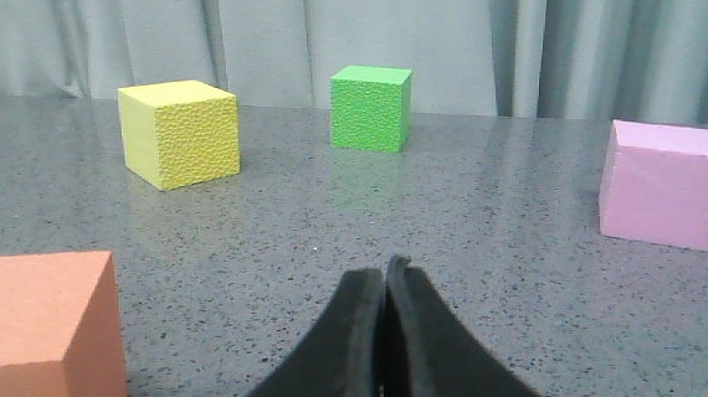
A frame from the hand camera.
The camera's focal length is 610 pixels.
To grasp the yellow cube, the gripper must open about 0.083 m.
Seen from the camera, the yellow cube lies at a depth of 0.410 m.
